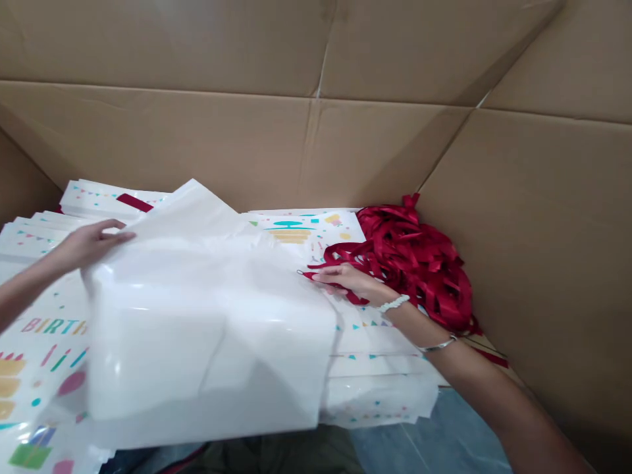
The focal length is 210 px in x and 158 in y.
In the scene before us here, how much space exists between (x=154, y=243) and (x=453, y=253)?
644 mm

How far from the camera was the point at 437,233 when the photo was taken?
22.52 inches

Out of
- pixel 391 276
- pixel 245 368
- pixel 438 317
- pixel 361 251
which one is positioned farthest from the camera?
pixel 361 251

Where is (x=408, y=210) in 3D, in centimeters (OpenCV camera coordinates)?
(26.0, -10.1, 64.7)

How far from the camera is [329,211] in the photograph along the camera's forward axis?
2.370 ft

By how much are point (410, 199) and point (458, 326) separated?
0.468 metres

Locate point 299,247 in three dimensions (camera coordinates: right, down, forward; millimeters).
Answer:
(-49, 38, 586)

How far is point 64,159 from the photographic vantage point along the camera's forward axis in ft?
1.454

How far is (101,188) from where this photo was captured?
49.7cm

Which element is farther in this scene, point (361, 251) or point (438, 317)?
point (361, 251)

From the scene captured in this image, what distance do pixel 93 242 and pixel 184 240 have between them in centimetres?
14.1

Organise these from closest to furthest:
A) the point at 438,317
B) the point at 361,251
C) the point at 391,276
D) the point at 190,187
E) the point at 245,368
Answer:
the point at 245,368, the point at 190,187, the point at 438,317, the point at 391,276, the point at 361,251

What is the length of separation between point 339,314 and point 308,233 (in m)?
0.328

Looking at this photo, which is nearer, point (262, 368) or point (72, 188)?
point (262, 368)

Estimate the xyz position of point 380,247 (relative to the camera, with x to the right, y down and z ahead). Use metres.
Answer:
(0.163, 0.036, 0.573)

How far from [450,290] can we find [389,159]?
46.4 centimetres

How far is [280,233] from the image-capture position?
0.624 m

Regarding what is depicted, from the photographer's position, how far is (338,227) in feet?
2.203

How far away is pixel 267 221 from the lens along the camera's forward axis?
667 mm

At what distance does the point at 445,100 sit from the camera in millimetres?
492

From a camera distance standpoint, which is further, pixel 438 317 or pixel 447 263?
pixel 447 263

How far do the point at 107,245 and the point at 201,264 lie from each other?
0.480 feet

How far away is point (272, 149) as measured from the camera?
53.0cm
